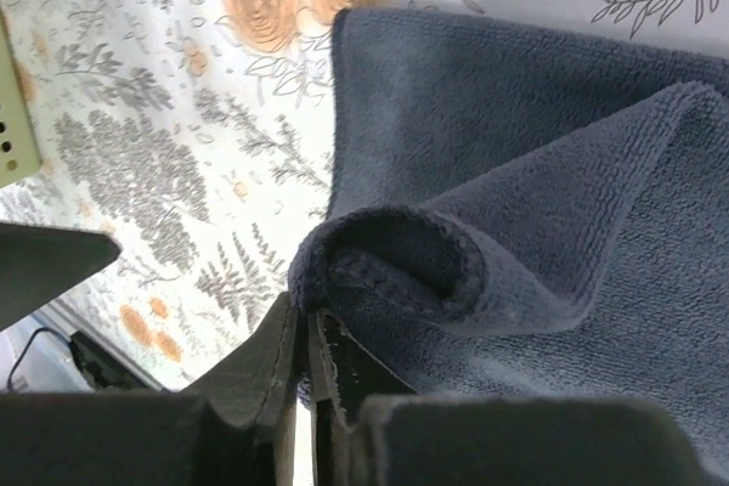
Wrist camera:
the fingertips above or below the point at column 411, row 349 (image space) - Above
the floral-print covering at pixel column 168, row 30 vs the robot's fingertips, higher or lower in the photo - Higher
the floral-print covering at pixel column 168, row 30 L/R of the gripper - Left
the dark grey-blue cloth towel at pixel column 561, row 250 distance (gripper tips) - 7cm
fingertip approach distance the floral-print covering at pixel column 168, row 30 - 16cm
